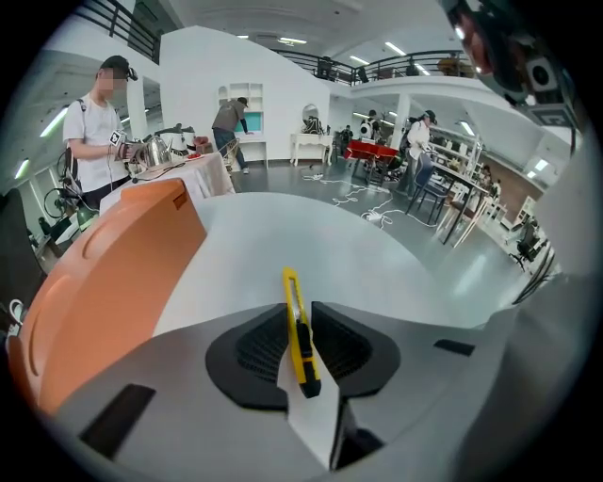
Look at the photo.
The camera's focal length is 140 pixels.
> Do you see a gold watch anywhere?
No.
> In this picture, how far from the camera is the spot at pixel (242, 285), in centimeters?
11.8 cm.
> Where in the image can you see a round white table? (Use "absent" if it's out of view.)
(310, 235)
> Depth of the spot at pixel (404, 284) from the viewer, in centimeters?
12.5 cm.
